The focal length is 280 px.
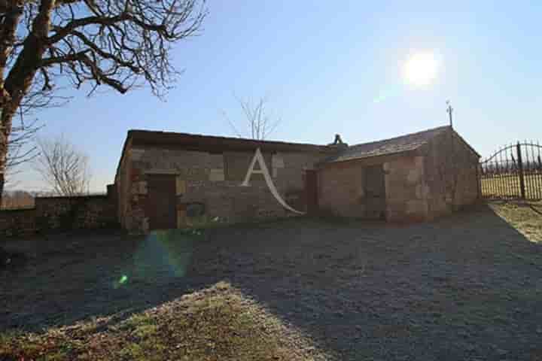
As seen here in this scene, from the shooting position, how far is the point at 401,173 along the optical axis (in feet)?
28.9

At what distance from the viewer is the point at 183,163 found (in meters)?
8.59

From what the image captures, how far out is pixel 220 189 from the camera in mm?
9172

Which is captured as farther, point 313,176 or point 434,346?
point 313,176

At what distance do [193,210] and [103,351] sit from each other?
6.22m

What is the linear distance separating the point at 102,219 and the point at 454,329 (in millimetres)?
11260

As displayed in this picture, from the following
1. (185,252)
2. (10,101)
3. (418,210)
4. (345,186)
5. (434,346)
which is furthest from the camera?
(345,186)

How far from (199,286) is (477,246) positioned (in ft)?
17.9

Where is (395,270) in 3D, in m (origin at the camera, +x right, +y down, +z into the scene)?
(2.05, 1.48, 4.64)

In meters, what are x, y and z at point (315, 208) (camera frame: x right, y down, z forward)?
(1.79, 1.15, 11.47)

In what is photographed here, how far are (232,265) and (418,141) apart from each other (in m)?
7.17

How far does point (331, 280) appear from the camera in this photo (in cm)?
432

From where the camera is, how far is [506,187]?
10406mm

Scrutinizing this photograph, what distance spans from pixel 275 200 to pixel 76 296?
7.01 meters

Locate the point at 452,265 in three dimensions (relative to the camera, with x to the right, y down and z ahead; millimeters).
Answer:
(3030, 1417, 4711)

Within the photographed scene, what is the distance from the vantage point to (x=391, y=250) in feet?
19.4

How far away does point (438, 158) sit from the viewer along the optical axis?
9.09 m

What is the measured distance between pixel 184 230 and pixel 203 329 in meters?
5.81

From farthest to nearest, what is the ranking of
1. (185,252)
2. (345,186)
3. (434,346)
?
(345,186) → (185,252) → (434,346)

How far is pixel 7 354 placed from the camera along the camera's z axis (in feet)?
8.21

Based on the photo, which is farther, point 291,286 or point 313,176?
point 313,176

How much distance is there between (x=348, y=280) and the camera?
13.9ft

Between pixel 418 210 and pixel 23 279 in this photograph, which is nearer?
pixel 23 279
